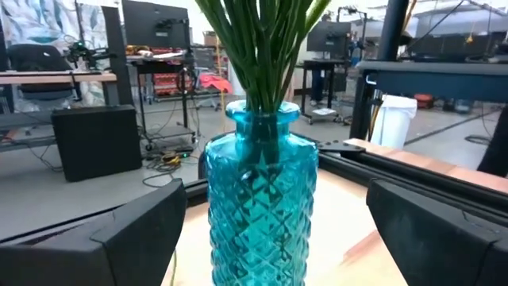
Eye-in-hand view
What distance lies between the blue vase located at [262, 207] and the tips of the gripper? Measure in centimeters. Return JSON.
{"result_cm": 1.3}
